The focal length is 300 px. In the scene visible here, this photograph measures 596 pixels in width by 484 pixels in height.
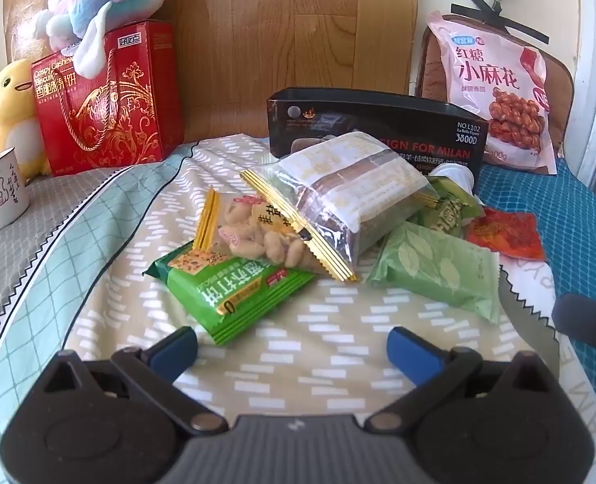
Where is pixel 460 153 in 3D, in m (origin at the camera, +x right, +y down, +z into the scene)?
(0.145, -0.082, 0.238)

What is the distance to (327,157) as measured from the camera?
0.594 feet

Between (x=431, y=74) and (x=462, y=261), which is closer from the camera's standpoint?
(x=462, y=261)

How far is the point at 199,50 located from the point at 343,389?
1.486 ft

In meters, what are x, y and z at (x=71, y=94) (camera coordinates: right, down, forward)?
(-0.300, -0.203, 0.288)

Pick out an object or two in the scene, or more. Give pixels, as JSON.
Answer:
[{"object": "black box", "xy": [374, 129]}]

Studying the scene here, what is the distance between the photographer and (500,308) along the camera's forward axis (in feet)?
0.512

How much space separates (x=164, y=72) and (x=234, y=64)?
105 mm

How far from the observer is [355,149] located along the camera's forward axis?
0.190 metres

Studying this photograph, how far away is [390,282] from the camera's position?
0.166 m

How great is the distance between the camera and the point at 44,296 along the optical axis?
15.5 centimetres

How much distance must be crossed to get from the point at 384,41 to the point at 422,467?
473 millimetres

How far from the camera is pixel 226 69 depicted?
0.389 meters

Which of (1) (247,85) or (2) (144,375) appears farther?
(1) (247,85)

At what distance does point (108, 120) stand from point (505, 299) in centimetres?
45.6

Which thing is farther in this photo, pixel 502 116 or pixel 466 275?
pixel 502 116

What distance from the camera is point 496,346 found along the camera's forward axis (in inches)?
5.28

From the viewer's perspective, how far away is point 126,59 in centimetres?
27.7
